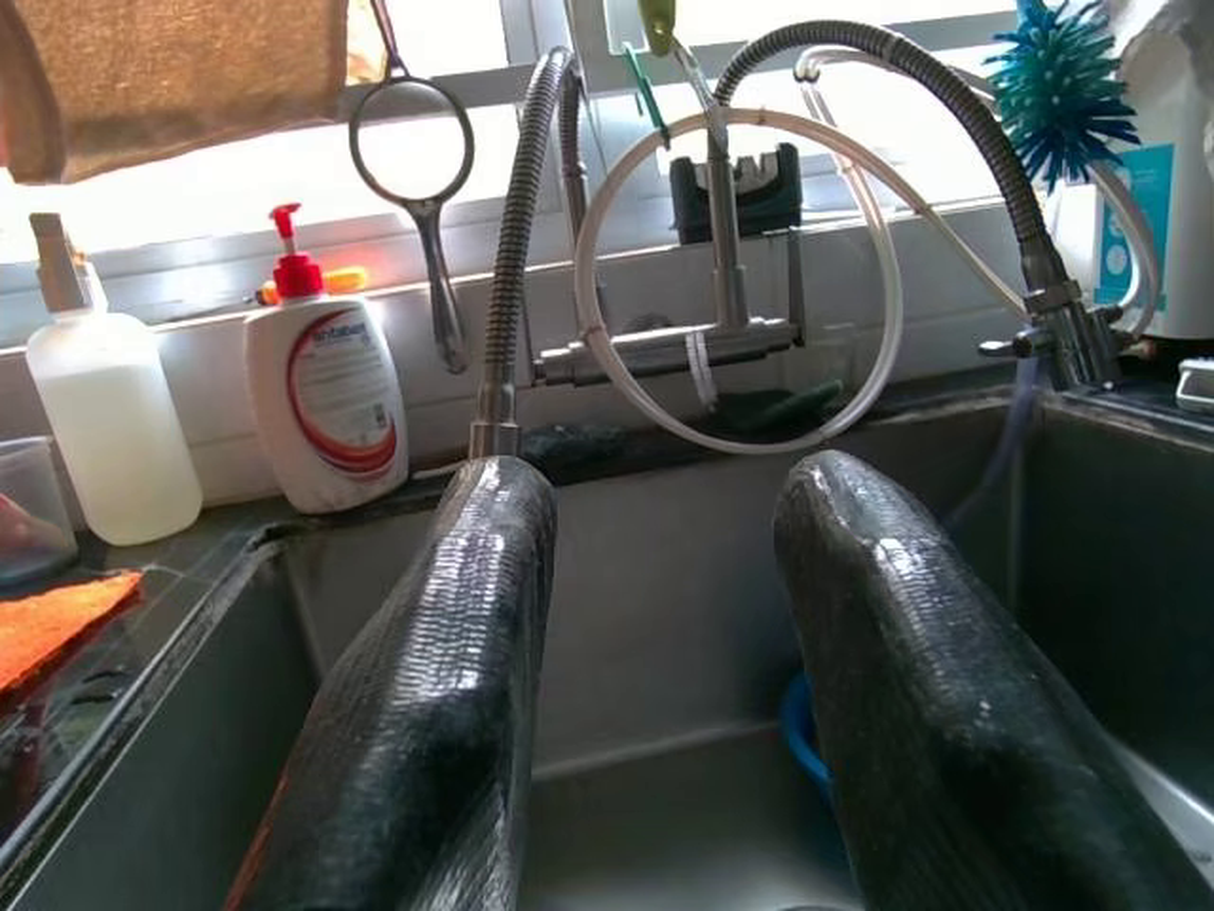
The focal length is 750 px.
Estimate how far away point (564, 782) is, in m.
0.541
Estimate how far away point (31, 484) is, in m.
0.452
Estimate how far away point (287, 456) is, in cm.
47.2
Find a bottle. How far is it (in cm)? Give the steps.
Location: (95, 361)
Edge pixels: (41, 213), (159, 537)
Size in pixels = √((159 - 41)² + (537 - 213)²) = 345 px
Physical size ≈ 20.5 cm
Distance from the camera = focal length × physical size / size in pixels = 750 × 20.5 / 345 = 44.6 cm
